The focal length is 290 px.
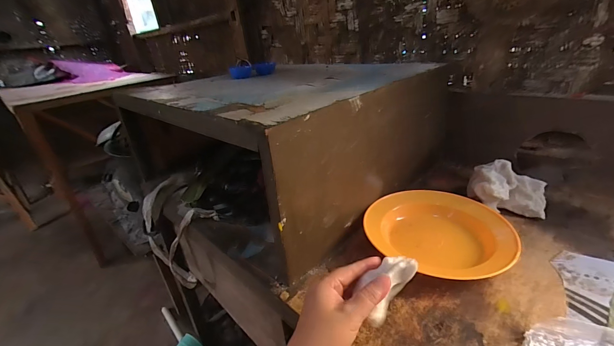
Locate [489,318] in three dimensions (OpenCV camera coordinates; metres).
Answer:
(0.222, 0.176, 0.353)

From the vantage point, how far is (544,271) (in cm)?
40.9

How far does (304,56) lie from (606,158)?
946mm

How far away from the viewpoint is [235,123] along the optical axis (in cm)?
35.3

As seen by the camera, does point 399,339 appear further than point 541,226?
No

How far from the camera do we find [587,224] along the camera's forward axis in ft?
1.603

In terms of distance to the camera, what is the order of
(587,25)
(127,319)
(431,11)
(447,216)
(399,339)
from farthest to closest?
1. (127,319)
2. (431,11)
3. (587,25)
4. (447,216)
5. (399,339)

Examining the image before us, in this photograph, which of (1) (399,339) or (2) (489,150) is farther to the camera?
(2) (489,150)

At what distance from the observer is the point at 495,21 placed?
0.572 m

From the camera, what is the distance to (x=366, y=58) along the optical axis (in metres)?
0.979

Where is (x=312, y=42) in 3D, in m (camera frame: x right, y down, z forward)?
(0.021, -0.497, 1.103)

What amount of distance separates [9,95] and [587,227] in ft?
6.954

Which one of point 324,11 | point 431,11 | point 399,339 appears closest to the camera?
point 399,339

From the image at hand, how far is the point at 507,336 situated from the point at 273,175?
32.5cm

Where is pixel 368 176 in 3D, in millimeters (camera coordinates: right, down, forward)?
(107, 5, 502)

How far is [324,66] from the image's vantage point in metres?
0.814

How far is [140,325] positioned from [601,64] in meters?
1.796

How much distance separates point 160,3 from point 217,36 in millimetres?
343

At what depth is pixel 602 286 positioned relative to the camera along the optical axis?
0.377 metres

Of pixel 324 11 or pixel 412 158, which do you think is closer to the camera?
pixel 412 158

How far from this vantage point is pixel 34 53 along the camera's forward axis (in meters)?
2.006

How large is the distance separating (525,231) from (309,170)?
388mm

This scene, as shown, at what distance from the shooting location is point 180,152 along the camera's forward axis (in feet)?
2.794
